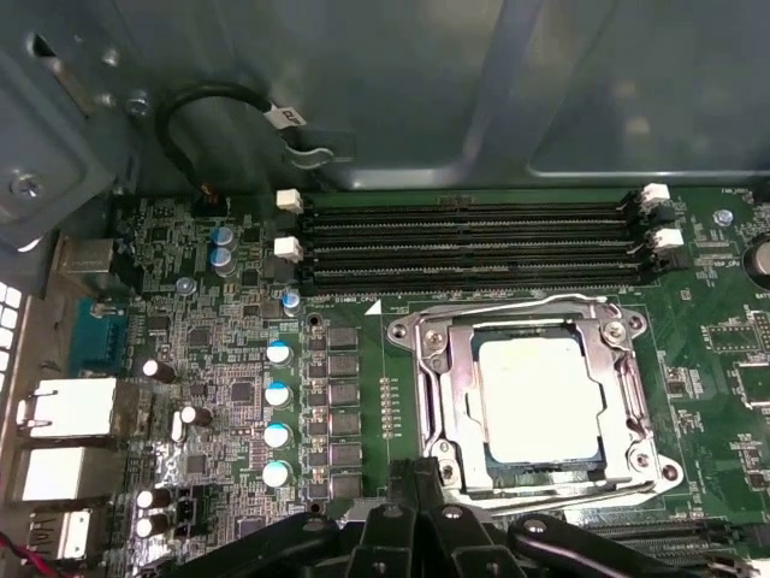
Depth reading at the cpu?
~17.1 centimeters.
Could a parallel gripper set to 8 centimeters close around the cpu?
Yes.
